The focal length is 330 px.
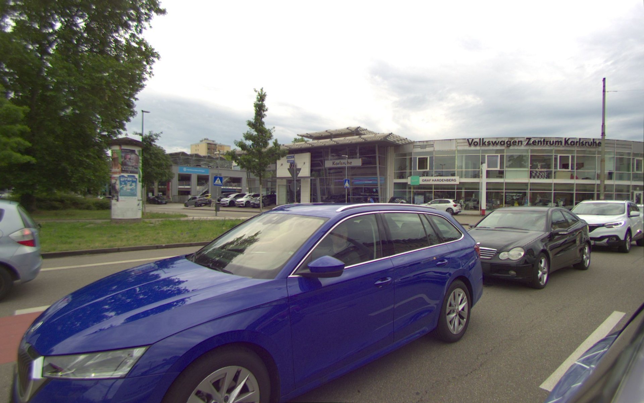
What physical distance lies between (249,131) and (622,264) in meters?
14.0

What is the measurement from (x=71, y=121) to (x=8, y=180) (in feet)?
16.7

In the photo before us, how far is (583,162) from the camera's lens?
3400cm

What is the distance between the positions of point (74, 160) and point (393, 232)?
26275 millimetres

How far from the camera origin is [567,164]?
35.0 meters

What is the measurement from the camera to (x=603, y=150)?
108ft

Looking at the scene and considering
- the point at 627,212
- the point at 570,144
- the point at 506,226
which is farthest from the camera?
the point at 570,144

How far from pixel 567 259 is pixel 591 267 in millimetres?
475

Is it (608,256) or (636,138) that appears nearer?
(608,256)

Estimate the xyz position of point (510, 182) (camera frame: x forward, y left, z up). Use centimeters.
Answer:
(3293, -1901, 140)

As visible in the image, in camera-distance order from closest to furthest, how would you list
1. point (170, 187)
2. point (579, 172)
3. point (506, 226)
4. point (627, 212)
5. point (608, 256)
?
point (506, 226) → point (608, 256) → point (627, 212) → point (579, 172) → point (170, 187)

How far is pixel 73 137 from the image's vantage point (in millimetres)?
24842

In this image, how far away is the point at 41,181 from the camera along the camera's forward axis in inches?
848

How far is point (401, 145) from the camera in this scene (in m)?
36.1

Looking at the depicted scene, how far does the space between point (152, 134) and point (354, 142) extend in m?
19.6

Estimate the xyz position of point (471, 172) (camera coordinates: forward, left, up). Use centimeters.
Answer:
(3560, -1645, 254)

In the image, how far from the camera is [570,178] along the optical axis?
31.6 metres

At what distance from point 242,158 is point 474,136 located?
25778 millimetres

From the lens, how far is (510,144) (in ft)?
104

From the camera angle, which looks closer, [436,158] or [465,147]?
[465,147]

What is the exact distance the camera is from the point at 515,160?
34.7 metres

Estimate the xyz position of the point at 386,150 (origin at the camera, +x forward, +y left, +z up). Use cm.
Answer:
(3709, -773, 507)

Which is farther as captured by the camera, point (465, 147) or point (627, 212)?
point (465, 147)
